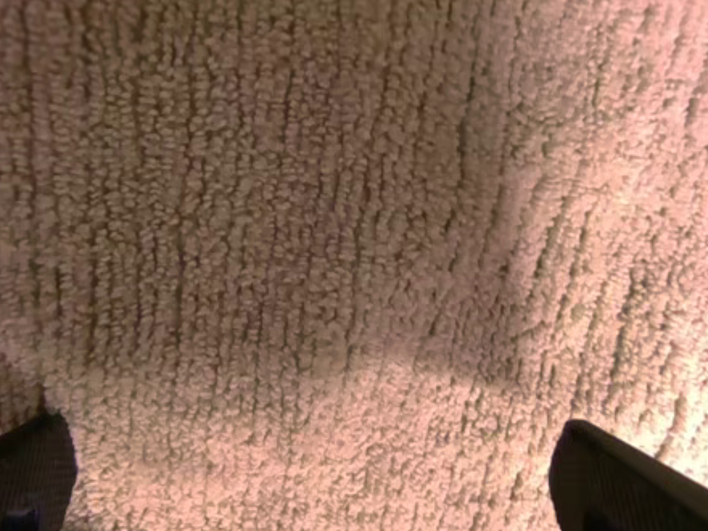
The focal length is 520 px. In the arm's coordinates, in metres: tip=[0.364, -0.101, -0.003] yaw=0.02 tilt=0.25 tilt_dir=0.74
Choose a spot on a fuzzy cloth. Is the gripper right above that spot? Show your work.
Fuzzy cloth: at (374, 218)
Going straight down, the gripper lands at: (296, 426)
Gap right in the image ~ 0.014 m
Gap up in the image ~ 0.040 m
Image right, in the arm's axes = (cos(yaw), sin(yaw)) = (cos(0.02), sin(0.02)) = (1.000, 0.020)
Image up, in the arm's axes = (-sin(yaw), cos(yaw)) = (-0.020, 1.000)
Move = gap right * image right + gap up * image up = 0.014 * (1.000, 0.020) + 0.040 * (-0.020, 1.000) = (0.013, 0.040) m
New position = tip + move = (0.364, -0.101) + (0.013, 0.040) = (0.377, -0.061) m
Distance to move = sqrt(0.013**2 + 0.040**2) = 0.042 m
Lined up (within 0.02 m)? 0.042 >= 0.02, so no
